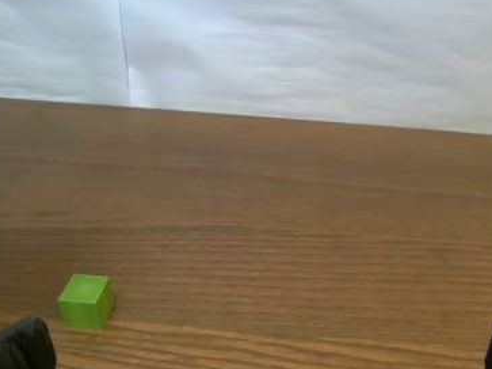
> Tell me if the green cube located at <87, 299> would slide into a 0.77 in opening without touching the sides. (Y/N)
N
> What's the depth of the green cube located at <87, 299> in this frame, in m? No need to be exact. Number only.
0.30
